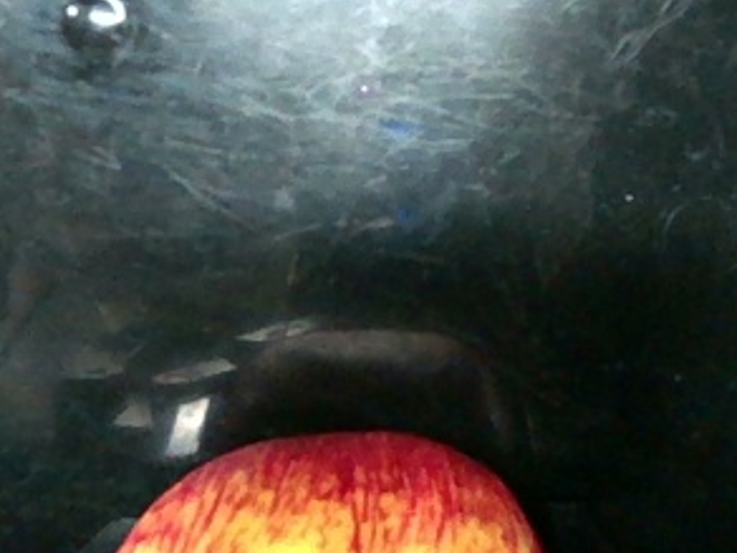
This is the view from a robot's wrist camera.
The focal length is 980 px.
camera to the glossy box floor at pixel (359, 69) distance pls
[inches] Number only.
5.9
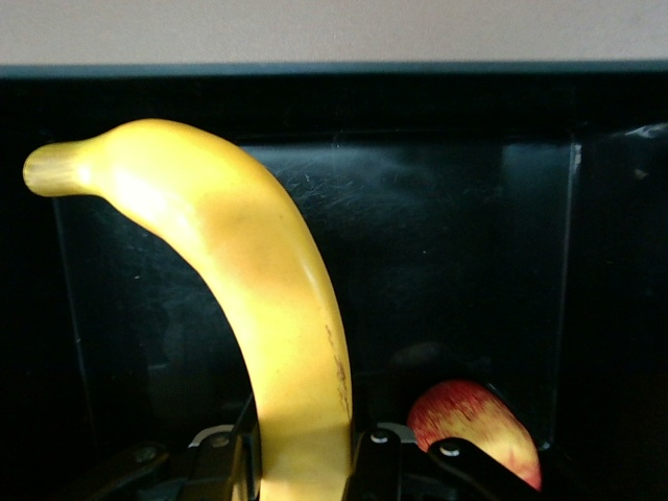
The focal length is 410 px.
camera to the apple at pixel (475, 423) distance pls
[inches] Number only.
8.4
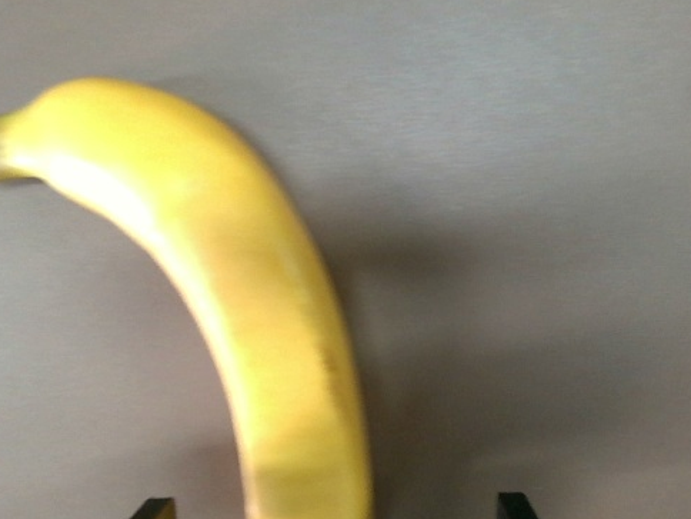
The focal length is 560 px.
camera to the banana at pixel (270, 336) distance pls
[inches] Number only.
5.6
